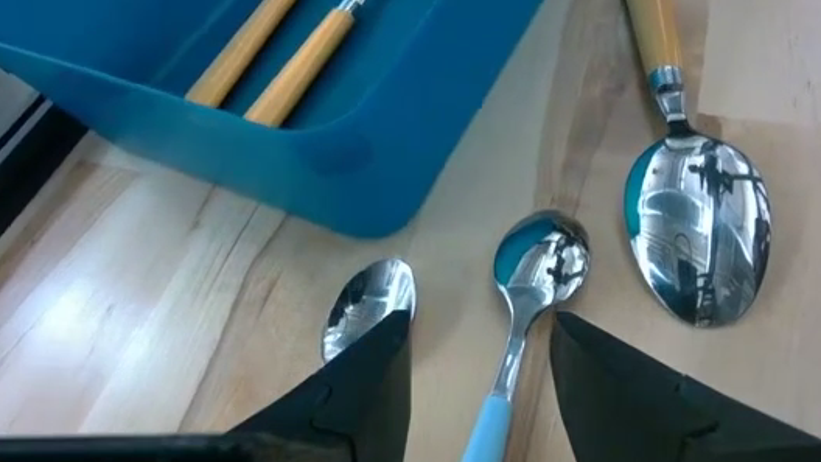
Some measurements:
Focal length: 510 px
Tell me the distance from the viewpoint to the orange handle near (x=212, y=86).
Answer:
around 23.1 cm
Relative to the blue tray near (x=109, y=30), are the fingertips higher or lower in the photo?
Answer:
lower
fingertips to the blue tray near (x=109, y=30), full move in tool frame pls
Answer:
left 16.2 cm / up 7.0 cm / forward 15.3 cm
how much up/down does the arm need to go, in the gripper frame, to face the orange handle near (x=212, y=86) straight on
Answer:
up 4.5 cm
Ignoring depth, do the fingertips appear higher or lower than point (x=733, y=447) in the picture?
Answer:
higher
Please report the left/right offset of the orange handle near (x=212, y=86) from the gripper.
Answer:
left 11.4 cm
